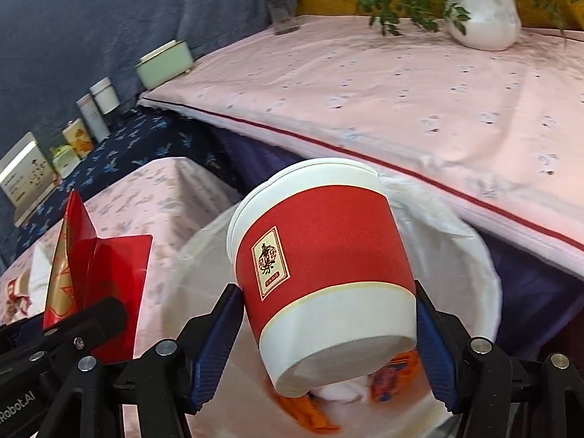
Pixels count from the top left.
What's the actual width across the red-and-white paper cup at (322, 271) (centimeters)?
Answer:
6.2 cm
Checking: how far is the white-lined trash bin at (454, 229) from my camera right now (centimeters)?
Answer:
20.0 cm
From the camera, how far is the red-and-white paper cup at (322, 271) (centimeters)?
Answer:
9.0 cm
